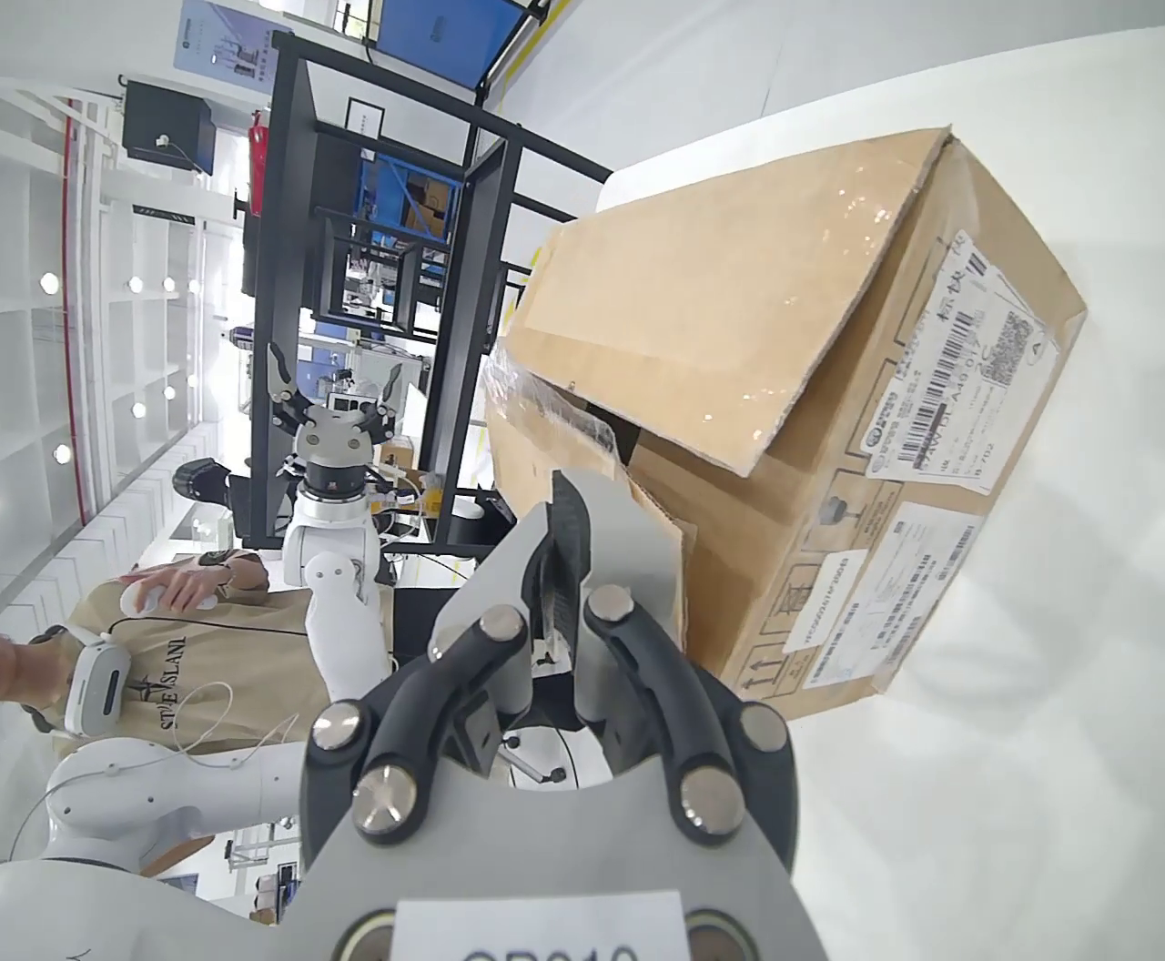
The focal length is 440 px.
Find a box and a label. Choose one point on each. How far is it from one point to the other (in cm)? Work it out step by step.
Box: pixel (835, 341), depth ~ 14.6 cm
Label: pixel (972, 375), depth ~ 16.5 cm
Offset across the image ~ 6.9 cm
Depth offset = 16.5 - 14.6 = 1.9 cm
Total distance = sqrt(offset across the image**2 + depth offset**2) = sqrt(6.9**2 + 1.9**2) = 7.2 cm
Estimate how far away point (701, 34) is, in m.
1.444
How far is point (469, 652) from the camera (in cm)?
7.5
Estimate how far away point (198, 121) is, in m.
2.539
